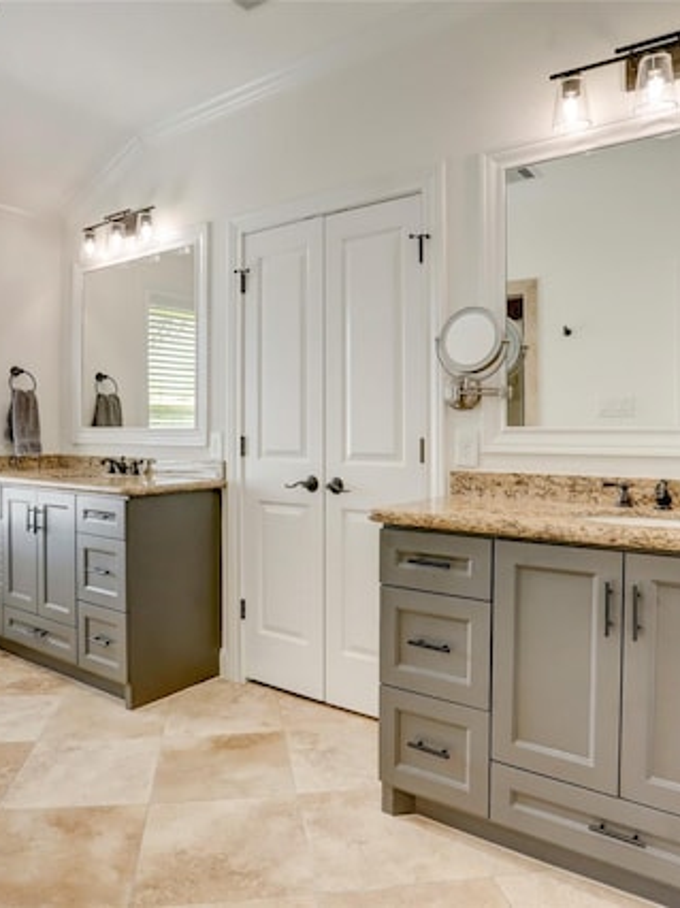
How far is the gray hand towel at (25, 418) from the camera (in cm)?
376.8
